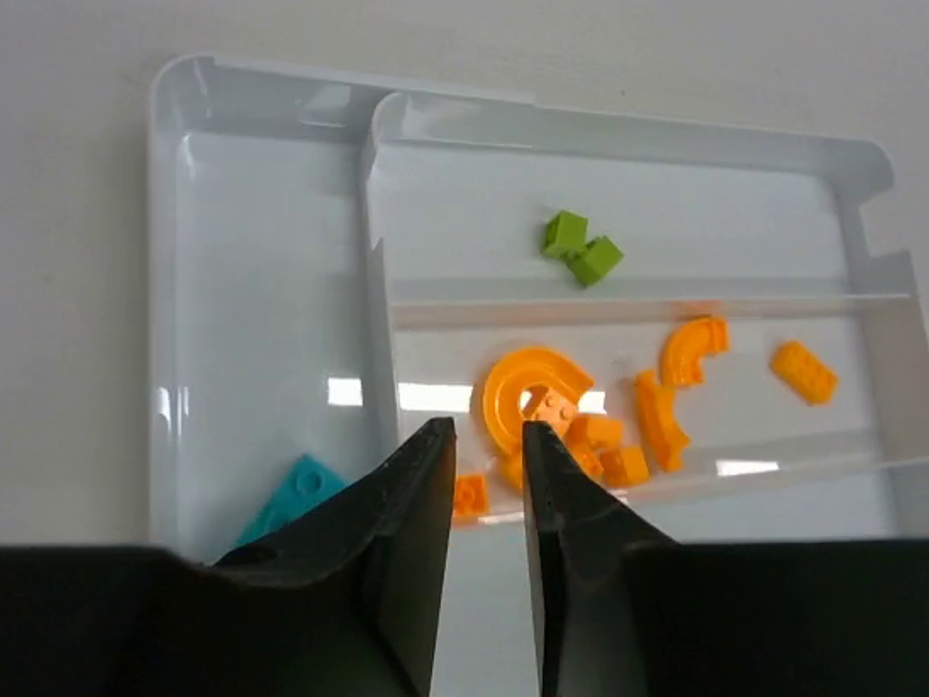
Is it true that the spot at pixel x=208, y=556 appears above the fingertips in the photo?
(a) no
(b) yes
a
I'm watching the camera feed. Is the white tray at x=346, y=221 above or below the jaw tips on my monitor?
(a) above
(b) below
a
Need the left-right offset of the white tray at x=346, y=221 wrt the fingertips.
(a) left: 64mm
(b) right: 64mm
a
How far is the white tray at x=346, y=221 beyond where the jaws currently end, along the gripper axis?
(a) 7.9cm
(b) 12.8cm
b
